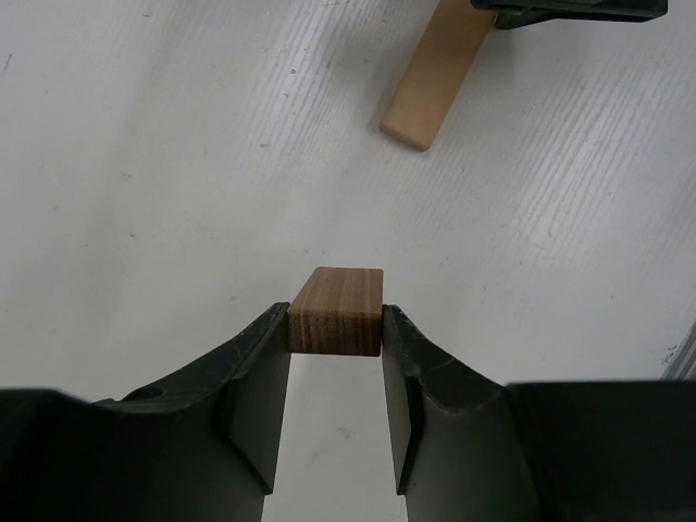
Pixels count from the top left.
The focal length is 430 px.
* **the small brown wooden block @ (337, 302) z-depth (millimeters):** 144
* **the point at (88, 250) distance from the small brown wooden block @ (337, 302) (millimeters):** 182
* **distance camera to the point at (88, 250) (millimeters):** 247
